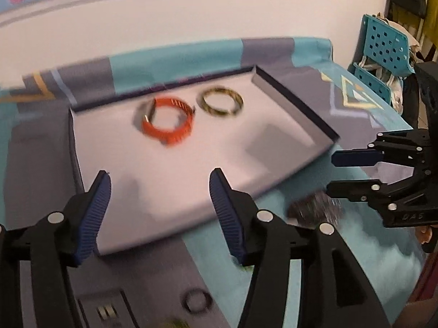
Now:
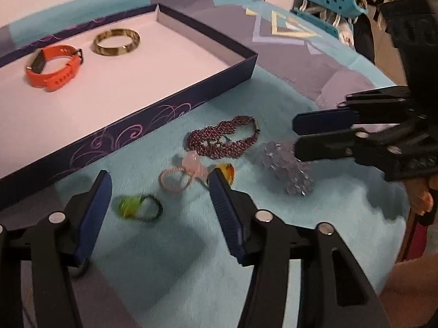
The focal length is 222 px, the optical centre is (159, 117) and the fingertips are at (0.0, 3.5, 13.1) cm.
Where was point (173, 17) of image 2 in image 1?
[267, 81]
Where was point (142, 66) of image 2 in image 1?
[246, 133]
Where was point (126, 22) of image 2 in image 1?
[227, 80]
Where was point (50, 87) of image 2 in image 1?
[169, 143]
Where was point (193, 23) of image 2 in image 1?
[284, 91]
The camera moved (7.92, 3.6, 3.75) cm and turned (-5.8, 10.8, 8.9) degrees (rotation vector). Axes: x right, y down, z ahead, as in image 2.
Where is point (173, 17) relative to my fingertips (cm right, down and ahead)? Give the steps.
Same point in image 1: (267, 81)
Lens distortion: too large to triangulate
Estimated depth ≈ 30.0 cm
Right of the camera ≈ 2.1 cm
Down from the camera ≈ -14.6 cm
From the fingertips = (right, down, depth) - fingertips = (2.1, -14.6, 30.0) - (0.0, 3.5, 13.1) = (2.1, -18.1, 16.9) cm
Would closing now pinch that exact spot? no
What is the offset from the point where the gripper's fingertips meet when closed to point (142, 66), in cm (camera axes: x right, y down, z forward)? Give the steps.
Same point in image 1: (246, 133)
Lens distortion: too large to triangulate
Estimated depth ≈ 24.2 cm
Right of the camera = (x - centre x) × depth / focal length = (142 - 159) × 24.2 / 222 = -1.9 cm
Down from the camera = (y - centre y) × depth / focal length = (66 - 117) × 24.2 / 222 = -5.6 cm
From the fingertips = (right, down, depth) - fingertips = (-1.9, -5.6, 24.2) - (0.0, 3.5, 13.1) = (-1.9, -9.1, 11.1) cm
Would closing now pinch that exact spot? no
